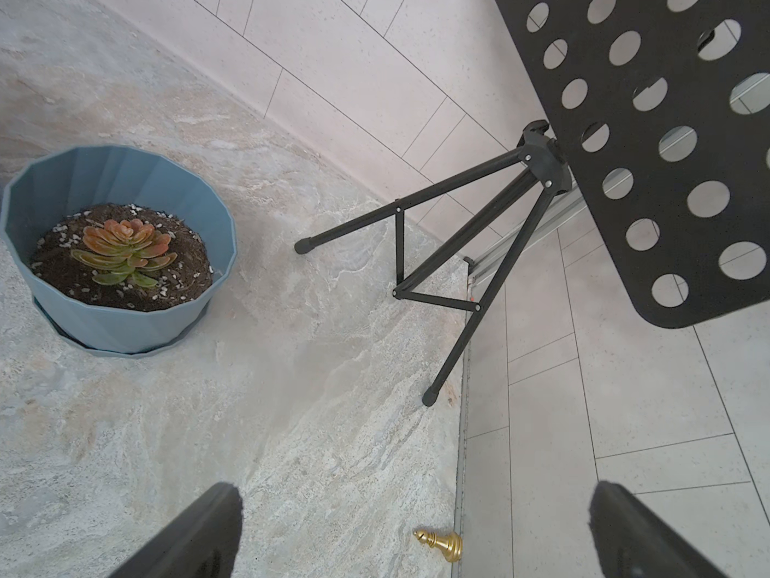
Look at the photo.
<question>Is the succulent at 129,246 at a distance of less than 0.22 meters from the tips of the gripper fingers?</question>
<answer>No.</answer>
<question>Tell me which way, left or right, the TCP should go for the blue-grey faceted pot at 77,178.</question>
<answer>left</answer>
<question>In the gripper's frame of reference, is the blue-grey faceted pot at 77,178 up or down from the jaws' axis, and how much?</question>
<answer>Up 0.033 meters.</answer>
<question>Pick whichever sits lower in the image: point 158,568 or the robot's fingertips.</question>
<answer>Point 158,568.</answer>
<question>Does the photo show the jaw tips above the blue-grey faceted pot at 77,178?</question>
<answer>No.</answer>
